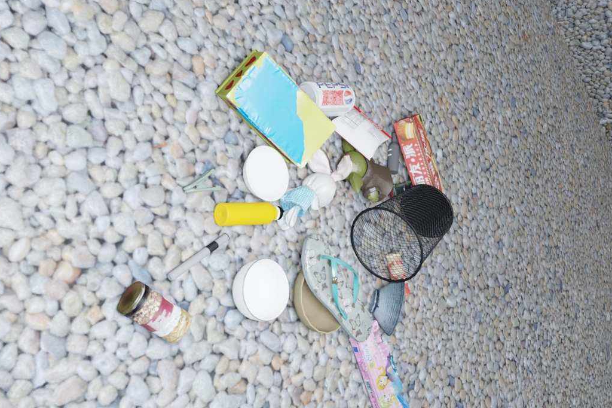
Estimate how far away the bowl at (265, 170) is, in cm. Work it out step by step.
Opposite edges: (265, 145), (265, 201)
Physical size ≈ 11.1 cm
Size in pixels = 201 − 145 = 56 px
Focal length ≈ 550 px
Distance from the camera = focal length × physical size / size in pixels = 550 × 11.1 / 56 = 109.0 cm
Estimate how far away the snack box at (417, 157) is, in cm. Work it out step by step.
Opposite edges: (415, 114), (440, 191)
Physical size ≈ 21.7 cm
Size in pixels = √((440 − 415)² + (191 − 114)²) = 81 px
Distance from the camera = focal length × physical size / size in pixels = 550 × 21.7 / 81 = 147.3 cm
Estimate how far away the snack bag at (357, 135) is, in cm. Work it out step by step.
Opposite edges: (331, 120), (373, 156)
Physical size ≈ 13.1 cm
Size in pixels = √((373 − 331)² + (156 − 120)²) = 55 px
Distance from the camera = focal length × physical size / size in pixels = 550 × 13.1 / 55 = 131.0 cm
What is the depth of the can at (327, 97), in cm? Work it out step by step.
Opposite edges: (300, 89), (353, 91)
Physical size ≈ 12.0 cm
Size in pixels = √((353 − 300)² + (91 − 89)²) = 53 px
Distance from the camera = focal length × physical size / size in pixels = 550 × 12.0 / 53 = 124.5 cm
